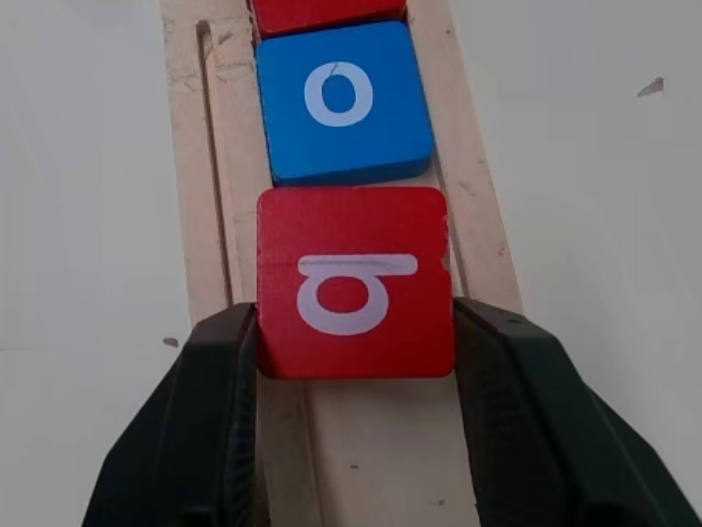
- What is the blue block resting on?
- The blue block is resting on a light wooden tray.
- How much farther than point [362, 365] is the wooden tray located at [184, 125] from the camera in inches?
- by 1.2 inches
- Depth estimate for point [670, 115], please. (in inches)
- That's 5.8 inches.
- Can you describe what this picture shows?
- Two dark gripper fingers hold a red lettered block over a wooden tray, with a blue block marked with a white ring and part of another red block beyond it, on a pale surface.
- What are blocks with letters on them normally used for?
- They are normally used for playing and learning letters or spelling words.
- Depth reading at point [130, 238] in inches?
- I'd say 5.1 inches.
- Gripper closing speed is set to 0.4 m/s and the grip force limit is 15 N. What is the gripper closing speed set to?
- The gripper closing speed is set to 0.4 m/s.
